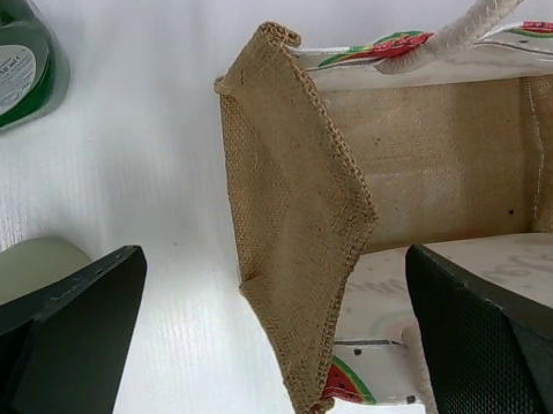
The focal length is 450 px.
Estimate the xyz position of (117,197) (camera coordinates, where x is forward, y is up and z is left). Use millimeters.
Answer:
(271, 6, 97)

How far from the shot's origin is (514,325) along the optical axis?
0.267ft

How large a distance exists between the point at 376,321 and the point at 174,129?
0.540ft

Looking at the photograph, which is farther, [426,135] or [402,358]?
[426,135]

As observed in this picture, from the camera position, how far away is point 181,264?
11.17 inches

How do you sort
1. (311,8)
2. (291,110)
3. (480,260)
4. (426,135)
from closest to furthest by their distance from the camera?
(291,110) → (480,260) → (311,8) → (426,135)

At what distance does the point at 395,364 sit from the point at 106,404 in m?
0.093

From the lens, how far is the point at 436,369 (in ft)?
0.399

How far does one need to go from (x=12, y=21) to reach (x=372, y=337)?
17.5 centimetres

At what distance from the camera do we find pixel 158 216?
27.7 cm

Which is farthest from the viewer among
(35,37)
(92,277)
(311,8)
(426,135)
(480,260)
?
(426,135)

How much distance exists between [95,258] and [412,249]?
0.201 meters

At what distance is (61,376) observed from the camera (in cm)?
9.6

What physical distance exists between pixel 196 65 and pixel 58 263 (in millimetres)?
138

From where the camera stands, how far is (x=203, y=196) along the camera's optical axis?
0.281 m

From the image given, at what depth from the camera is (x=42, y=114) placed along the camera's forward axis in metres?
0.251

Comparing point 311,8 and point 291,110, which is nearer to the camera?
point 291,110

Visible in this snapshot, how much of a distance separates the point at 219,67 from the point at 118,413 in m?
0.228

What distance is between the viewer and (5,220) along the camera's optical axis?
0.261m

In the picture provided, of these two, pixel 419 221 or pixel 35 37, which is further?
pixel 419 221

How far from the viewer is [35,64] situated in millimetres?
197

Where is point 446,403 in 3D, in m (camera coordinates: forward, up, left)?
(0.115, -0.050, -0.043)

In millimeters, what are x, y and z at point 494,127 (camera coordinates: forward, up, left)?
(311, 55, -150)
